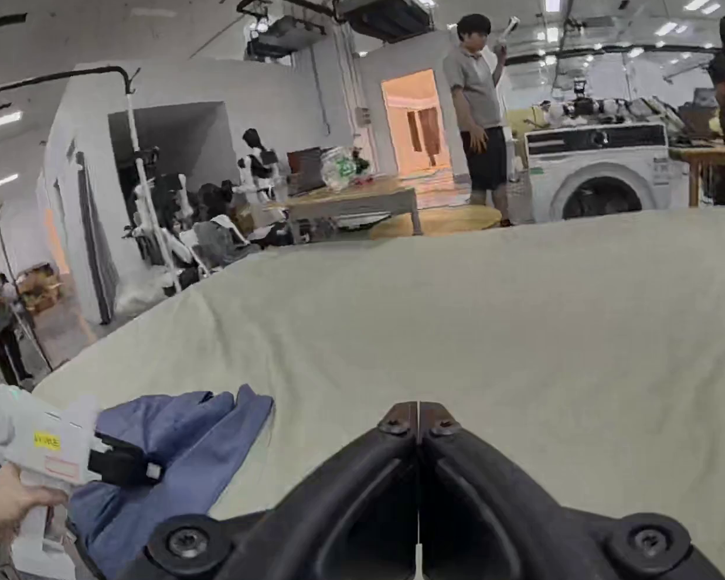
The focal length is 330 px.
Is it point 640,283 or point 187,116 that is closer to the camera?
point 640,283

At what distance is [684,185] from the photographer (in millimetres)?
835

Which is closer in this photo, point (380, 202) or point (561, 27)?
point (380, 202)

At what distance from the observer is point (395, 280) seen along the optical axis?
75.8 cm

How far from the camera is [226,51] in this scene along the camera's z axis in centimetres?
460.4

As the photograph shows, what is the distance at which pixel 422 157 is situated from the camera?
6037 mm

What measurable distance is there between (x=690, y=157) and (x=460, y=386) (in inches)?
50.30

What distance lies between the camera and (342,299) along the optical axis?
722 mm

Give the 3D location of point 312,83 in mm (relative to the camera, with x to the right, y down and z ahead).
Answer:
(-1105, -3922, 5597)

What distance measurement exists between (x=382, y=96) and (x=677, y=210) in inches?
243.21

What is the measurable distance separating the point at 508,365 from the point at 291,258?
95.4 centimetres

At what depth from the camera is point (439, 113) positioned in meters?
5.508

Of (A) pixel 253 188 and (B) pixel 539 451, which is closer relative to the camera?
(B) pixel 539 451

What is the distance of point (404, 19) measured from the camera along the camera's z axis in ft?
13.999

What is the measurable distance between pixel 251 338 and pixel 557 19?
8623 millimetres

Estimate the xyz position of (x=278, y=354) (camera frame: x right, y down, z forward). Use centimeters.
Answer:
(-14.3, 11.0, 55.4)

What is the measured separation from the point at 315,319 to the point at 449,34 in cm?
639.1

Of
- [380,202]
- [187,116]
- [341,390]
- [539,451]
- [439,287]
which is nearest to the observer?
[539,451]

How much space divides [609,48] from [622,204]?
7.712 metres

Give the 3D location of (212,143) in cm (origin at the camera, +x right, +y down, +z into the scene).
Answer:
(-248.6, -225.1, 471.8)

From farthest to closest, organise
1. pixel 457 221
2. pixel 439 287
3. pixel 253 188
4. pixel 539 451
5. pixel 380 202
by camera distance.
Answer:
pixel 253 188 → pixel 457 221 → pixel 380 202 → pixel 439 287 → pixel 539 451

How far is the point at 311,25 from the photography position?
4596 mm

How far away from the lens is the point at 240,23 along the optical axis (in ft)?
14.839
